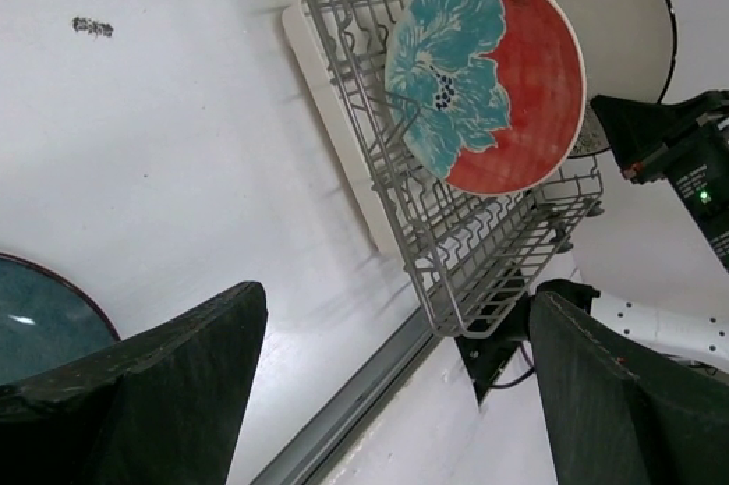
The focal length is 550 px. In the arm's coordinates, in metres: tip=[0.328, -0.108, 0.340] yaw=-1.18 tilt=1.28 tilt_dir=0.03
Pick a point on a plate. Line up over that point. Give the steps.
Plate: at (482, 57)
Where the gripper would land: (33, 329)
Offset right in the picture ≈ 0.293 m
Offset up in the picture ≈ 0.270 m
Picture right, in the arm's axes = (cos(yaw), sin(yaw)) = (cos(-1.18), sin(-1.18)) = (0.381, -0.925)
Picture up, in the arm's axes = (-sin(yaw), cos(yaw)) = (0.925, 0.381)
Move = offset right × picture right + offset up × picture up = 0.293 × (0.381, -0.925) + 0.270 × (0.925, 0.381) = (0.361, -0.168) m
New position = tip + move = (0.328, -0.108) + (0.361, -0.168) = (0.689, -0.276) m
Length of the move = √(0.361² + (-0.168)²) = 0.398 m
Lined up before moving (within 0.02 m)? 0.398 ≥ 0.02, so no
